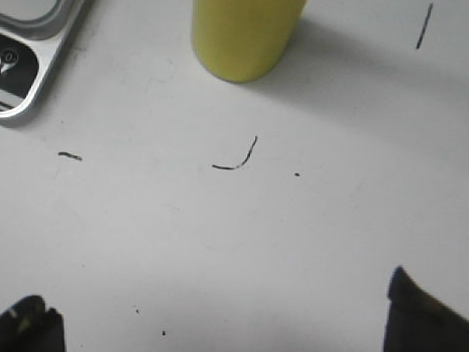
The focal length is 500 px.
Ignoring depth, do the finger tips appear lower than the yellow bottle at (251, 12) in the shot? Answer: yes
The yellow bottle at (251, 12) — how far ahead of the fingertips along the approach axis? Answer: ~16 centimeters
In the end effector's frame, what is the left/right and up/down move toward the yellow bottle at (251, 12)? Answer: 2 centimeters right, 7 centimeters up
